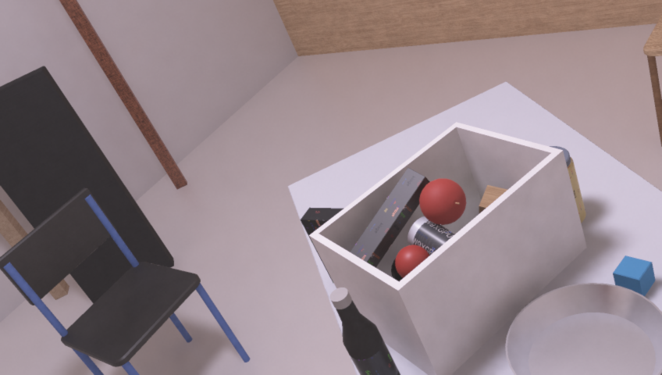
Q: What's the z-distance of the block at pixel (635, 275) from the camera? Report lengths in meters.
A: 1.09
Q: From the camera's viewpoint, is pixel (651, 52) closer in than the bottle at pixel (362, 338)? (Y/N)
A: N
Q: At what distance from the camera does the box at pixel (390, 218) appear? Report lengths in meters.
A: 1.20
